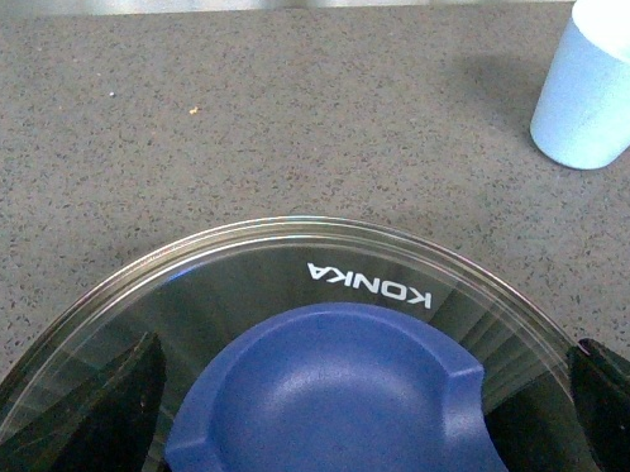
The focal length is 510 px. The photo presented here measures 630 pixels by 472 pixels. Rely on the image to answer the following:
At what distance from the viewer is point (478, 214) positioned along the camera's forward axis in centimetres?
28.6

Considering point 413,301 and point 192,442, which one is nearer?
point 192,442

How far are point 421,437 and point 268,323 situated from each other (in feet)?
0.106

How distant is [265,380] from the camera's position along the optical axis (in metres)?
0.087

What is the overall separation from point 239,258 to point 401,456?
3.13 inches

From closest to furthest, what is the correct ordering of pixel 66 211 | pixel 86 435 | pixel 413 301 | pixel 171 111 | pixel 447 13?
pixel 86 435 → pixel 413 301 → pixel 66 211 → pixel 171 111 → pixel 447 13

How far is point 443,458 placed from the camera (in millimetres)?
81

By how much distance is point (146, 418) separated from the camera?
0.090m

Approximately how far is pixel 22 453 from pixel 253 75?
315mm

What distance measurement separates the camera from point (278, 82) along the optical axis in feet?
1.135

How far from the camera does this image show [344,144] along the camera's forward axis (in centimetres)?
31.2

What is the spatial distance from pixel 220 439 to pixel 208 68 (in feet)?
1.031

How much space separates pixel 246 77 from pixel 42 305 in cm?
19.9

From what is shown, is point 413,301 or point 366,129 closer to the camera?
point 413,301

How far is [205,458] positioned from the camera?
76 mm

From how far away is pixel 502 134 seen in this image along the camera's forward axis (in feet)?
1.085

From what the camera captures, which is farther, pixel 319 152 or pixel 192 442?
pixel 319 152

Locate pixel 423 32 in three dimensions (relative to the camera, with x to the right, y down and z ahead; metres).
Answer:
(0.086, -0.161, 0.402)

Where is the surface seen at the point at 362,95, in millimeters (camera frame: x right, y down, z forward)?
(32, -95, 344)

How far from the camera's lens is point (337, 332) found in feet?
0.298

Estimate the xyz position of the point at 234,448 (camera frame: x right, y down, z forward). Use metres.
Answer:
(-0.013, 0.034, 0.080)

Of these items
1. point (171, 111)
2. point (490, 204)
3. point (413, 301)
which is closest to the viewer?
point (413, 301)

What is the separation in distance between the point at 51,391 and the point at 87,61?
0.944 feet
